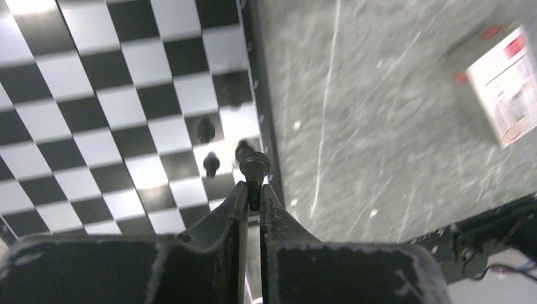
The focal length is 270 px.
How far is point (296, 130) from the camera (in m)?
0.280
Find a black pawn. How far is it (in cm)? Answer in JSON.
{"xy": [211, 163], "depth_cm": 26.2}
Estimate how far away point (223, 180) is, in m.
0.274
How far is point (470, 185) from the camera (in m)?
0.344
